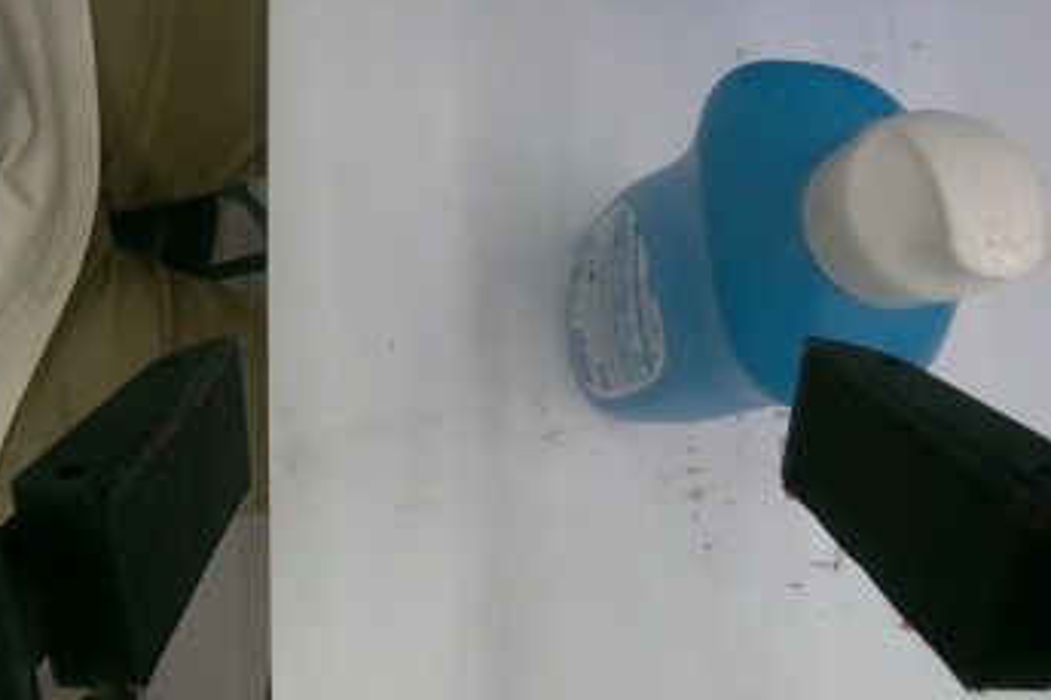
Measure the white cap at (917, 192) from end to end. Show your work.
Real size ~ 3.2 cm
Edges: (898, 114), (945, 301)
Size in pixels = sqrt((945 - 898)**2 + (301 - 114)**2) = 193 px
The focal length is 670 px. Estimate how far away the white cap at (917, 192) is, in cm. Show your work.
Depth = focal length * real size / size in pixels = 670 * 3.2 / 193 = 11.1 cm
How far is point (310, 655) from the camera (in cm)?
27.6
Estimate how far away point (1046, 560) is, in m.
0.06
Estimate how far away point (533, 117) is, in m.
0.31
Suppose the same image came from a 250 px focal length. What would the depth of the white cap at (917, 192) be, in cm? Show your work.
Depth = focal length * real size / size in pixels = 250 * 3.2 / 193 = 4.1 cm
